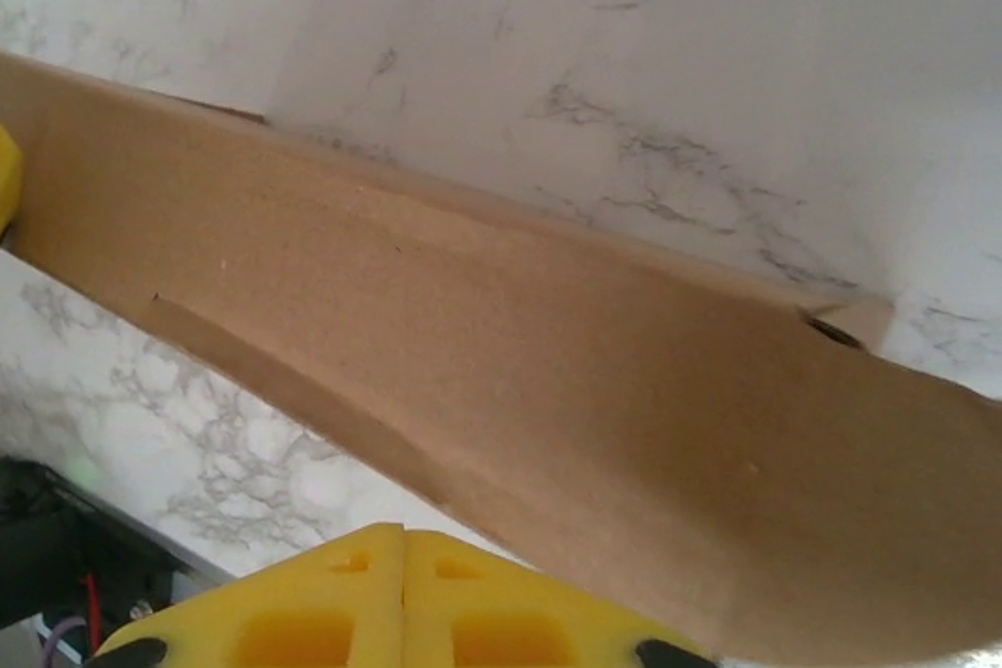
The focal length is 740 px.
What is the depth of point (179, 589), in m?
0.430
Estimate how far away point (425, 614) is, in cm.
6.8
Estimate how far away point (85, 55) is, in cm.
46.4
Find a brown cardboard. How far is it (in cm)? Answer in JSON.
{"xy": [632, 413], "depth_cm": 10.4}
